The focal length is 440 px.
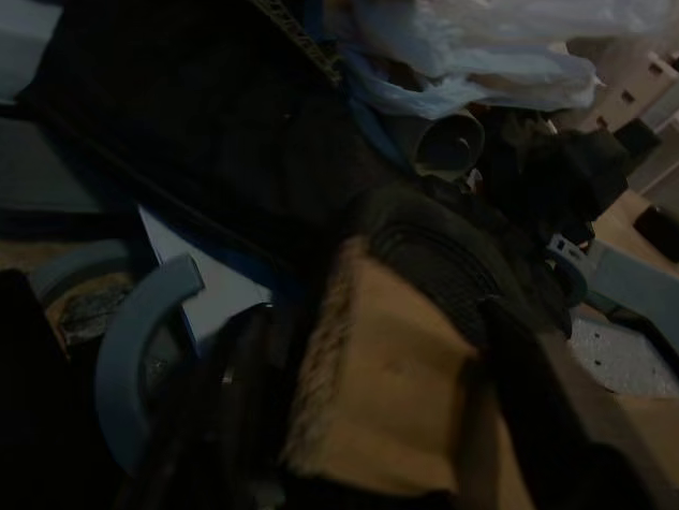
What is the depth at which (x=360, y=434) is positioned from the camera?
84mm

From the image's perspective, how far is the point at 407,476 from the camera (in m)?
0.087

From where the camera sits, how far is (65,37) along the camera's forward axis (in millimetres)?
154

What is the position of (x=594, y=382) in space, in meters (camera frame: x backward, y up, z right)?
(-0.075, -0.022, 0.044)

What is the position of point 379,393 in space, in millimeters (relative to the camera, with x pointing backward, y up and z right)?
(-89, -28, 8)

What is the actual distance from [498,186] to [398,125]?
0.348ft

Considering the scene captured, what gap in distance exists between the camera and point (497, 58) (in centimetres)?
23.3

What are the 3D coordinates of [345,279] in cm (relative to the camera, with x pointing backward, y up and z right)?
(-9.7, -0.5, 0.1)

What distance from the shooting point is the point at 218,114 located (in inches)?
6.47

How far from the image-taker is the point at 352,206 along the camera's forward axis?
5.04 inches

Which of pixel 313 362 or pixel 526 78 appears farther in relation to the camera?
pixel 526 78

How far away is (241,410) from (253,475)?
0.039 feet

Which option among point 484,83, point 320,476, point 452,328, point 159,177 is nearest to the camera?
point 320,476

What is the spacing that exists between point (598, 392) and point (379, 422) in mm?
40

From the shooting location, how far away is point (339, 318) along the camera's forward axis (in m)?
0.090

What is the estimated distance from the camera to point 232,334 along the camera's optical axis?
8.3 centimetres

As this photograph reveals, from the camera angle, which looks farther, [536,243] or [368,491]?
[536,243]

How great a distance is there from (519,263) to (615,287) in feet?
0.346

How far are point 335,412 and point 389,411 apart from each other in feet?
0.047

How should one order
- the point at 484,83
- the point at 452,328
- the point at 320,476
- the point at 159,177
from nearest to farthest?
1. the point at 320,476
2. the point at 452,328
3. the point at 159,177
4. the point at 484,83

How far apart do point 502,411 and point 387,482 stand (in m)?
0.031

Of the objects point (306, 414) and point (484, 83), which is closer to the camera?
point (306, 414)

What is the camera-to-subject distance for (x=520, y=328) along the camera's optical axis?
0.093 metres
